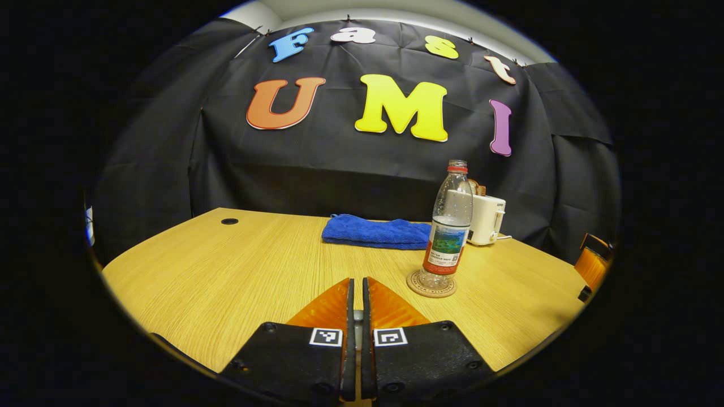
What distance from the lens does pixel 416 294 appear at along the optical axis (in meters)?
0.230

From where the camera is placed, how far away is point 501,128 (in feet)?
1.717

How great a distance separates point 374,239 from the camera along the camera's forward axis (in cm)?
40.2

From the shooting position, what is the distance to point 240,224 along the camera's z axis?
0.420 m

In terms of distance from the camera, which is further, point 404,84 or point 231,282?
point 404,84

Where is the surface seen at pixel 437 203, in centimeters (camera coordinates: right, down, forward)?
(10.3, -0.5, 22.6)

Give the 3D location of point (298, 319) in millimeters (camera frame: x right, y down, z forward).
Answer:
(-35, 74, 80)

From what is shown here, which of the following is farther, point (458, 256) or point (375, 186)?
point (375, 186)

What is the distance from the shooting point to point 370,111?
54.3 centimetres

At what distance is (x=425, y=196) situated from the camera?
60.5cm

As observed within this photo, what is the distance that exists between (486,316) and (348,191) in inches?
20.75

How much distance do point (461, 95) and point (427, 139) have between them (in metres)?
0.311

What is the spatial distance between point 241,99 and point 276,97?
0.532 ft

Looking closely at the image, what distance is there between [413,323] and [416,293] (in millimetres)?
180

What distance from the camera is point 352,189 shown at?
1.909 feet

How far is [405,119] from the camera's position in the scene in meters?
0.546

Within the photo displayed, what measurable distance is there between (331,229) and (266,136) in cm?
43.9

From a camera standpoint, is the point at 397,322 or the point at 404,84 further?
the point at 404,84

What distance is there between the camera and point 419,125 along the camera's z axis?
0.548 meters

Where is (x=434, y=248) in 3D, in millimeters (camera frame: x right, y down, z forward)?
(102, 65, 227)

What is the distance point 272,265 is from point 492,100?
3.300 ft

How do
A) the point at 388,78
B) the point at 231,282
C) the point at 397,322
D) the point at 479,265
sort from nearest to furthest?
the point at 397,322
the point at 231,282
the point at 479,265
the point at 388,78

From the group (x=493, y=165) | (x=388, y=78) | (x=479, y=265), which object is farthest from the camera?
(x=493, y=165)
